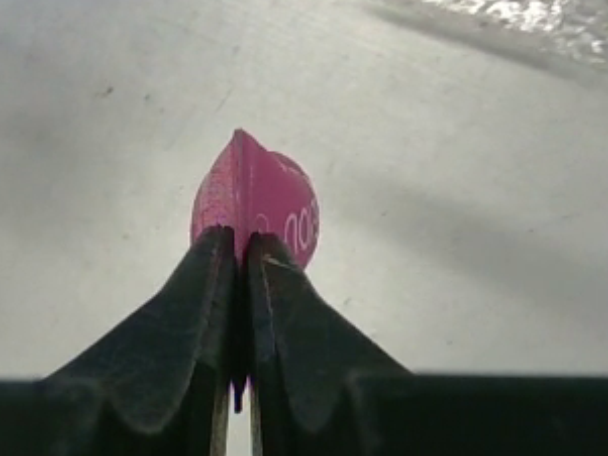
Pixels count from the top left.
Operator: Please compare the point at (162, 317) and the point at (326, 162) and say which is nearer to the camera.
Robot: the point at (162, 317)
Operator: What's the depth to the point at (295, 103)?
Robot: 41.2 cm
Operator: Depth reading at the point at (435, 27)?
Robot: 38.9 cm
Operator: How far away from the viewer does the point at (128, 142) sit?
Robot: 43.8 cm
